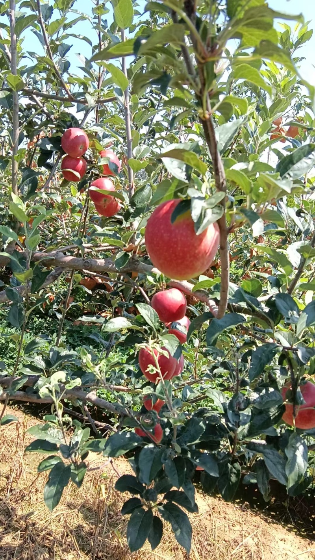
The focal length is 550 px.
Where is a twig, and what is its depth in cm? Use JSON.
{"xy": [128, 125], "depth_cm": 112.7}
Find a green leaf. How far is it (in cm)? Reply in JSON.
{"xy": [296, 460], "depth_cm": 81.2}
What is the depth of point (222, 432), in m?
0.910
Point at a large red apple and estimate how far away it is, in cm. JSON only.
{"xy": [179, 243], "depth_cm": 66.8}
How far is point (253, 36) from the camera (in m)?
0.527
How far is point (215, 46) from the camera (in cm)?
52.3
